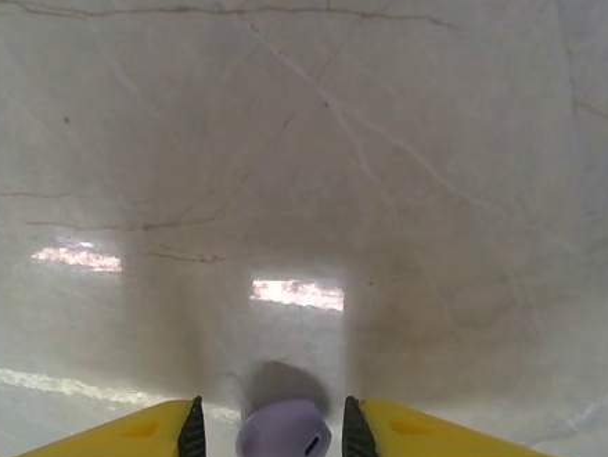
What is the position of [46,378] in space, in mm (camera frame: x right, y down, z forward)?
(-47, 28, 96)

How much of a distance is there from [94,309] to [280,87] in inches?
1.91

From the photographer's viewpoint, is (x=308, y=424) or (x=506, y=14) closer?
(x=506, y=14)

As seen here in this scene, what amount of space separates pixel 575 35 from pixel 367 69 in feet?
0.08

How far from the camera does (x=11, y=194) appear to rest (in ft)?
0.26

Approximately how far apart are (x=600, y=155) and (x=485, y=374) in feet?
0.13

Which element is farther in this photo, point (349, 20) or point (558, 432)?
point (558, 432)

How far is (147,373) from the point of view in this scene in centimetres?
9.5

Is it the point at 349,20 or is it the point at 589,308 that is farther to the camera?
the point at 589,308

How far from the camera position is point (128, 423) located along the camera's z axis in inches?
3.07

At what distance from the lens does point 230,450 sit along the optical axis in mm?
105

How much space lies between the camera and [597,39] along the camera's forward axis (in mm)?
70

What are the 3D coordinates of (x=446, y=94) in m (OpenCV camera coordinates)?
(0.019, -0.018, 0.073)

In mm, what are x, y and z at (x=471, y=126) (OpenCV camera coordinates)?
(22, -14, 75)

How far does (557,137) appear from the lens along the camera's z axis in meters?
0.07

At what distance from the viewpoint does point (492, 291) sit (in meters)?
0.09

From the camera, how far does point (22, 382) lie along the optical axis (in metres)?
0.10

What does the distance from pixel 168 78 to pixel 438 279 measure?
50 mm

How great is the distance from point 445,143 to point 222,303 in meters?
0.04

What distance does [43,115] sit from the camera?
73 mm

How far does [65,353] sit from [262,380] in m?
0.04
